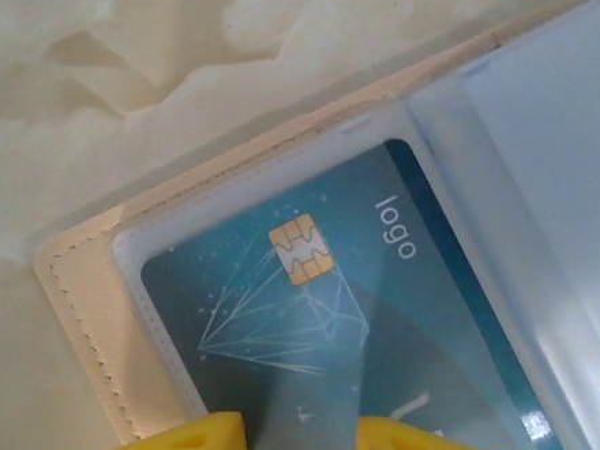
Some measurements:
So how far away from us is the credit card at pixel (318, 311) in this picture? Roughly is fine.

10 centimetres

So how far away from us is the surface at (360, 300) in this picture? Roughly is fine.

10 centimetres

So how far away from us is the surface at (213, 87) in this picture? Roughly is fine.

11 centimetres

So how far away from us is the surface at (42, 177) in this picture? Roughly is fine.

11 centimetres

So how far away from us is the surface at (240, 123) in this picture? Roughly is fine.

11 centimetres

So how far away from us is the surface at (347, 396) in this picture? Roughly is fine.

9 centimetres

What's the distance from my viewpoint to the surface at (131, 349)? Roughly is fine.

10 centimetres

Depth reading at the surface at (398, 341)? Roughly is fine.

10 centimetres

